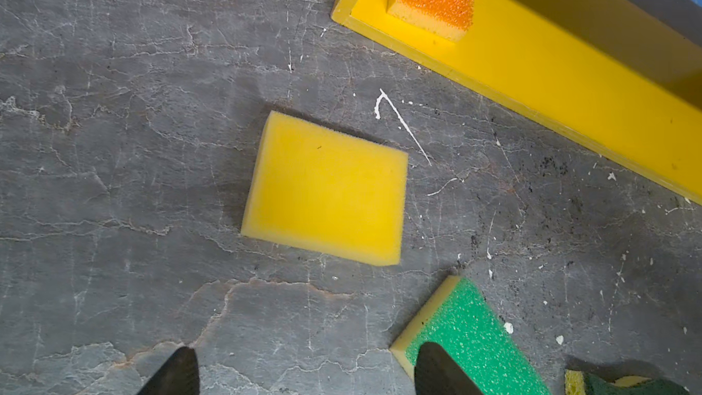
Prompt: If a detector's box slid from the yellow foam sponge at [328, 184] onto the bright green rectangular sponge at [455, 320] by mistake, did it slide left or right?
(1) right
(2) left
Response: (1) right

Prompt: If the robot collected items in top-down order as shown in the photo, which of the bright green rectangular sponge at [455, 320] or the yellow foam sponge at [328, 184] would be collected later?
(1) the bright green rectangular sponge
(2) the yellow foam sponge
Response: (1) the bright green rectangular sponge

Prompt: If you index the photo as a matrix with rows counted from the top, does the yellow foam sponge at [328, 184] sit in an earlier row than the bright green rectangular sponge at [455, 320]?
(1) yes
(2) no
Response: (1) yes

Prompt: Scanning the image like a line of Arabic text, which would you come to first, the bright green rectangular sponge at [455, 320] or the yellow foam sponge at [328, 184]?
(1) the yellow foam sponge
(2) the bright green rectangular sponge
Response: (2) the bright green rectangular sponge

